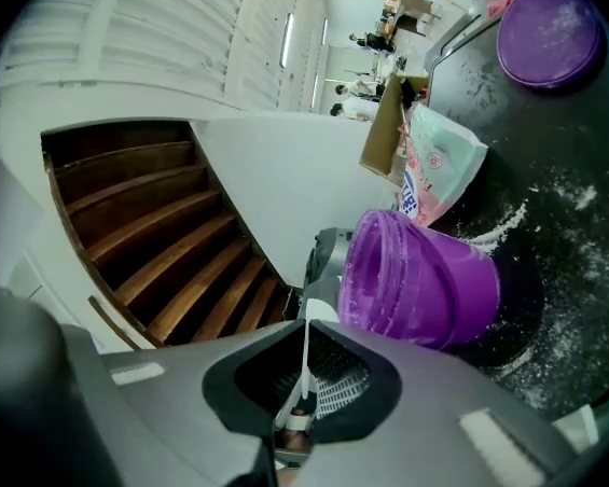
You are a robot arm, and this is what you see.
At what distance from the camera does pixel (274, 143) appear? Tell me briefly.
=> That's 121.3 cm.
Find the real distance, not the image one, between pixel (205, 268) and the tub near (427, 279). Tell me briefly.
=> Around 136.6 cm, point to point.
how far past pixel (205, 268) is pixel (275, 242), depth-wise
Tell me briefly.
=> My estimate is 48.4 cm.
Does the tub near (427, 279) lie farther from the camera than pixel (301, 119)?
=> no
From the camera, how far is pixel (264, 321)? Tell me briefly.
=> About 150.6 cm from the camera.
